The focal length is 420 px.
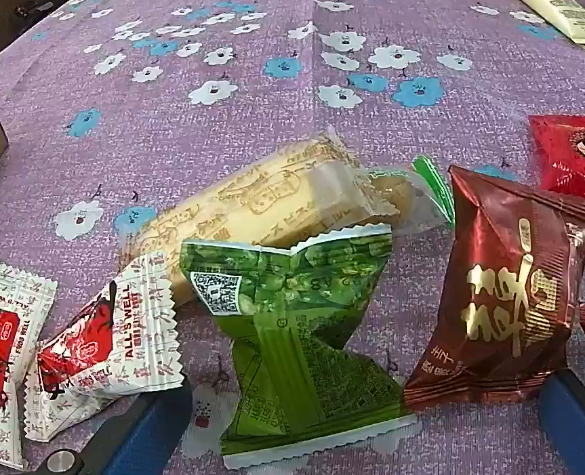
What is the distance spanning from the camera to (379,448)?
9.8 centimetres

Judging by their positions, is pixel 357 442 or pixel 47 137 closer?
pixel 357 442

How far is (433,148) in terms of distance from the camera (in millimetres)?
163

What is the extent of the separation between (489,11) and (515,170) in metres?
0.185

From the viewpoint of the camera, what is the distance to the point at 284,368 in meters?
0.089

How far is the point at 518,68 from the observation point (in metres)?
0.198

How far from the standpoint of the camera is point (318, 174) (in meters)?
0.124

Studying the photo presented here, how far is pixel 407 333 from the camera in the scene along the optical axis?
117mm

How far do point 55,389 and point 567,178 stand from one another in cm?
18.9

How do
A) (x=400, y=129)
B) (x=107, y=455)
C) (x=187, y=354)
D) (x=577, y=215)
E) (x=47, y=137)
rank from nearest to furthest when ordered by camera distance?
1. (x=107, y=455)
2. (x=577, y=215)
3. (x=187, y=354)
4. (x=400, y=129)
5. (x=47, y=137)

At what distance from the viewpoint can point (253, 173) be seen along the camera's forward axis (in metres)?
0.136

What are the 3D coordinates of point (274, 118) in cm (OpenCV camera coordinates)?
(-0.9, -5.5, 18.9)

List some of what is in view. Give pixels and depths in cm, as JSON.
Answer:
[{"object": "yellow biscuit pack", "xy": [265, 211], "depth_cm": 12.4}, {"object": "dark red packet", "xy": [502, 299], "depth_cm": 8.9}, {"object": "green pea packet", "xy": [299, 333], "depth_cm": 8.8}]

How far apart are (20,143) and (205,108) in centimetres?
13.5

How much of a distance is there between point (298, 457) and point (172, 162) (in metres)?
0.133

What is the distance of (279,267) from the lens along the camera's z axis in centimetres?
9.6

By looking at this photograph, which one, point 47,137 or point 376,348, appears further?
point 47,137

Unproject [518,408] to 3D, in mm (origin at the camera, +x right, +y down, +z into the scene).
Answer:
(62, 48, 96)
